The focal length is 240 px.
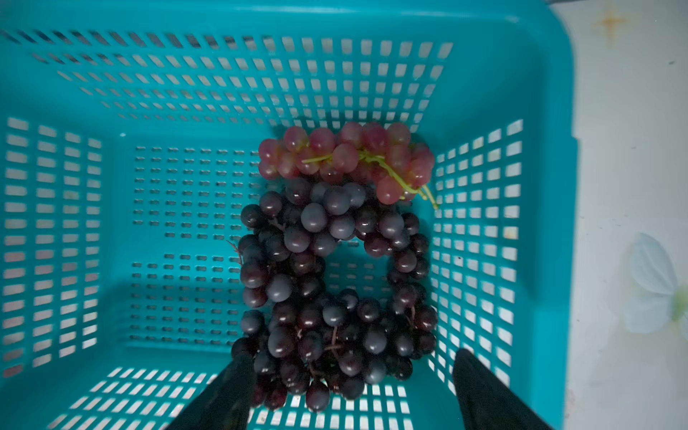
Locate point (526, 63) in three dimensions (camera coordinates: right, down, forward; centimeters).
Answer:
(9.1, -7.3, 12.1)

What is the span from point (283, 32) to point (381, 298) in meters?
0.193

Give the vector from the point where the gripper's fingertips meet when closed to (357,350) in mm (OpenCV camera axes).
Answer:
(8, 36, 77)

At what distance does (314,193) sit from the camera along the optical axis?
178 mm

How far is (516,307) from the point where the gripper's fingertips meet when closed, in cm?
9.6

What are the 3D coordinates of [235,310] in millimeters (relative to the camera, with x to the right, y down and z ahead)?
(-100, 77, 221)

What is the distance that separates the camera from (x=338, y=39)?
0.407ft

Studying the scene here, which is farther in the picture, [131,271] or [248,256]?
[131,271]

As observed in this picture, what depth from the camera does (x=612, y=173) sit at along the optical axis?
0.715 feet

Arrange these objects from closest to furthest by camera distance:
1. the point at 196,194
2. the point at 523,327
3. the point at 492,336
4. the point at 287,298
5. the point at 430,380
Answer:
the point at 523,327 → the point at 492,336 → the point at 287,298 → the point at 430,380 → the point at 196,194

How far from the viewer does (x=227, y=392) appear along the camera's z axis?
7.6 cm

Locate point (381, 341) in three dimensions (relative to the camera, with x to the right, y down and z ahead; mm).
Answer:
(26, 81, 173)

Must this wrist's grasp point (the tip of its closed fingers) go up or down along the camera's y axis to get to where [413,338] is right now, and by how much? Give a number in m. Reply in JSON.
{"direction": "down", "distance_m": 0.036}

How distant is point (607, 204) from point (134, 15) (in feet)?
1.184

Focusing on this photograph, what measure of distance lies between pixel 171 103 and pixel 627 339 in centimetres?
42.8

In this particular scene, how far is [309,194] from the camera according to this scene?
180mm

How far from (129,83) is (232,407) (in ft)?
0.635

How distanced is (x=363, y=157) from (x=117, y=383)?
0.254m

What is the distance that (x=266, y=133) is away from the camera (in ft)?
0.696

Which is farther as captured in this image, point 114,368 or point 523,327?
point 114,368

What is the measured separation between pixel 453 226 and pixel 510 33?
0.111 meters

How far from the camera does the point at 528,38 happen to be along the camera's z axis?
0.379 ft

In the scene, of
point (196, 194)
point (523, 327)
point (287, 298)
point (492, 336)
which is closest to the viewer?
point (523, 327)

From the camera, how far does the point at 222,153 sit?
222 mm

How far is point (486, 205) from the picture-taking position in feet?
0.500

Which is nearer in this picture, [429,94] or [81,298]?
[429,94]

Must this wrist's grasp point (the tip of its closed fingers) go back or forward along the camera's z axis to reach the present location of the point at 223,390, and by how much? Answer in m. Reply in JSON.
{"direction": "back", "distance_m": 0.021}
